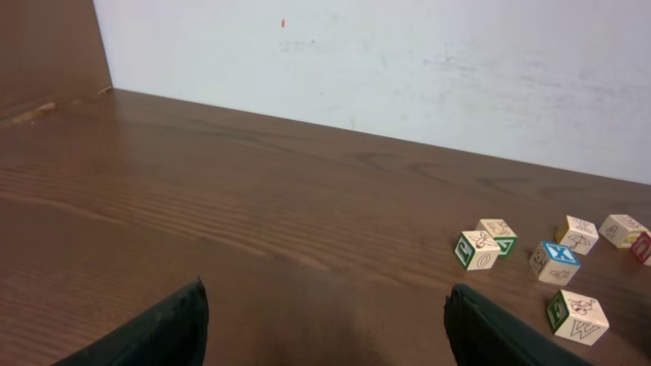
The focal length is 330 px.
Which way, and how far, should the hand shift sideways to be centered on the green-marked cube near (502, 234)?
right 189 mm
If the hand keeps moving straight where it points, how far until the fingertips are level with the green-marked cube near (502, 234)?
223 mm
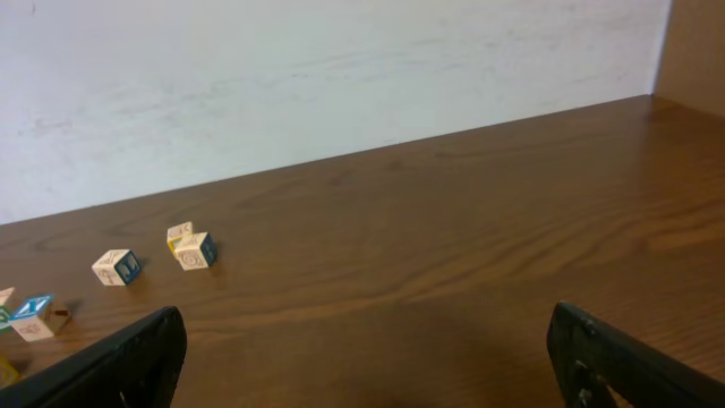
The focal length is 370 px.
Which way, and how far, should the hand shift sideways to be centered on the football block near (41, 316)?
left 307 mm
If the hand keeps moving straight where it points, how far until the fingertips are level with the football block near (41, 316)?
198 mm
